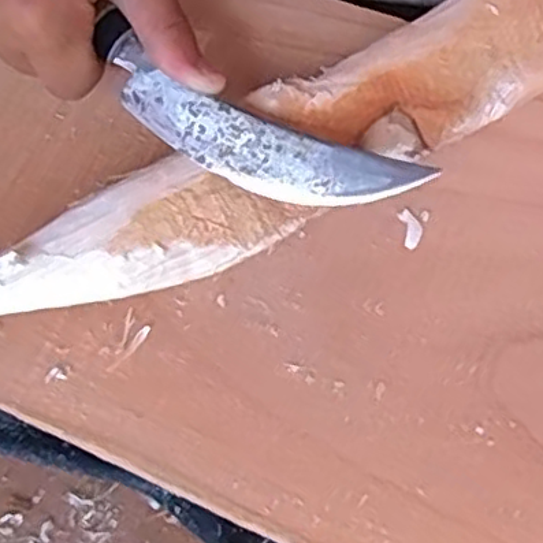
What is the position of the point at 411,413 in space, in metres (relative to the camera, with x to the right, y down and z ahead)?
(0.045, 0.046, 0.272)

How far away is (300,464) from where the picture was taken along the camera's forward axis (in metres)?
0.265

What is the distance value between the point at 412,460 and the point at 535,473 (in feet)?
0.126

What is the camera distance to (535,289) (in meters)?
0.289

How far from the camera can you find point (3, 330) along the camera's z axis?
279mm

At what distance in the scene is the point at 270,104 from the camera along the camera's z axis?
0.276 m

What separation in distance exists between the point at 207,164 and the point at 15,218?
8.1cm

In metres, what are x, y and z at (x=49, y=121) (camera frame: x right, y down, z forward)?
(-0.089, -0.061, 0.312)

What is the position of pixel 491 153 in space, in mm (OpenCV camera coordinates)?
(82, -45, 304)

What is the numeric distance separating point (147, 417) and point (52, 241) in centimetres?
6.7

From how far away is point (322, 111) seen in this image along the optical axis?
0.918 ft

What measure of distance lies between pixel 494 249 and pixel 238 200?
9.4 centimetres

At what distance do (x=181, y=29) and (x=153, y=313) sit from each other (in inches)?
3.91

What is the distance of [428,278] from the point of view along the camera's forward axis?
28.8cm

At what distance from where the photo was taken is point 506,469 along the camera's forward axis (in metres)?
0.266

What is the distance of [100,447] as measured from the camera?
0.266 m

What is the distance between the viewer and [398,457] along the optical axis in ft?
0.875

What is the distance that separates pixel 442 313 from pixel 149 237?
0.105 m

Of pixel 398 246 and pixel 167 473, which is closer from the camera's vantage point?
pixel 167 473

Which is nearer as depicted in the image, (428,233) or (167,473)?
(167,473)

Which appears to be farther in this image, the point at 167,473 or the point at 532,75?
the point at 532,75
